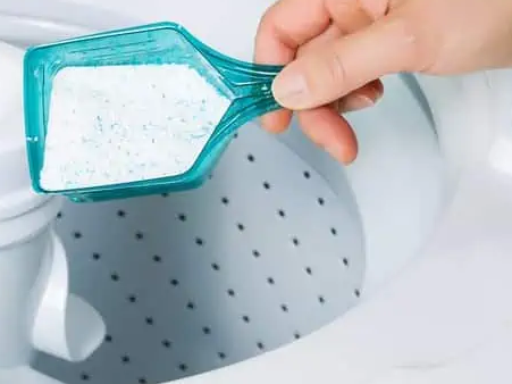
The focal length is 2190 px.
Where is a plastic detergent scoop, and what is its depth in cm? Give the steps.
Pixel: (134, 110)
Edge pixels: (27, 128), (270, 88)
Apparent size = sqrt((270 - 27)^2 + (128 - 88)^2) = 246 px
Physical size ≈ 11.0 cm
Distance from the camera = focal length * physical size / apparent size = 2190 * 11.0 / 246 = 97.9 cm
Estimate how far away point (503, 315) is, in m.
0.894
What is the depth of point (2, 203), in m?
1.012
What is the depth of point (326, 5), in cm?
98.7
